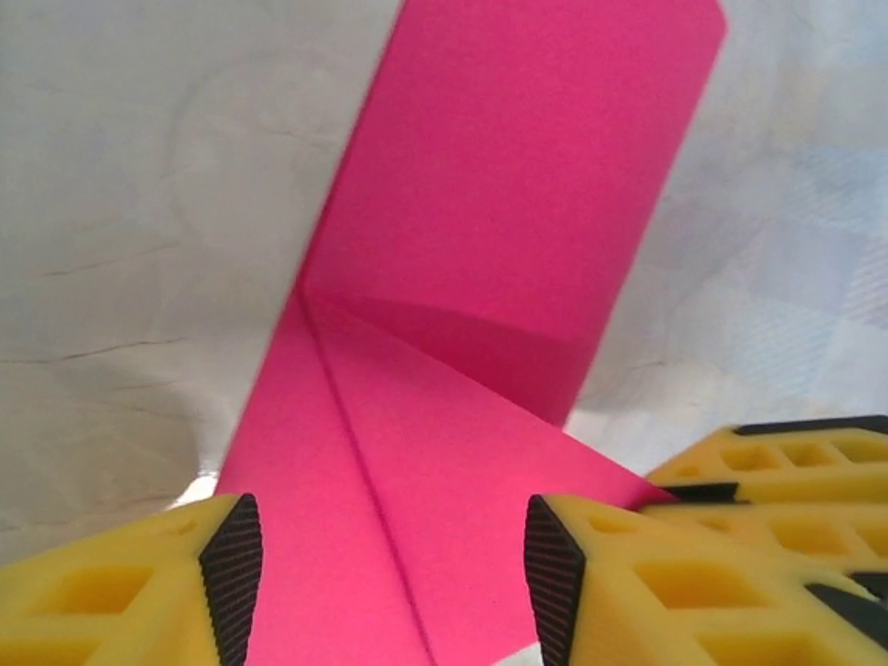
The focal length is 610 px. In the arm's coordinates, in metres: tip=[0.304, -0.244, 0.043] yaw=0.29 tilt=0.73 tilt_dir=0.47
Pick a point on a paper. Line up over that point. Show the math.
Paper: pixel (547, 58)
Going straight down, the gripper lands at: (300, 457)
Offset right in the picture ≈ 0.061 m
Offset up in the picture ≈ 0.069 m
Picture right, in the arm's axes = (cos(yaw), sin(yaw)) = (cos(0.29), sin(0.29)) = (0.958, 0.286)
Picture up, in the arm's axes = (-sin(yaw), cos(yaw)) = (-0.286, 0.958)
Move = offset right · picture right + offset up · picture up = 0.061 · (0.958, 0.286) + 0.069 · (-0.286, 0.958) = (0.039, 0.084) m
Goal = tip + move = (0.304, -0.244) + (0.039, 0.084) = (0.343, -0.160) m
Distance to move = √(0.039² + 0.084²) = 0.093 m
Lined up already (within 0.02 m)? 0.093 ≥ 0.02, so no
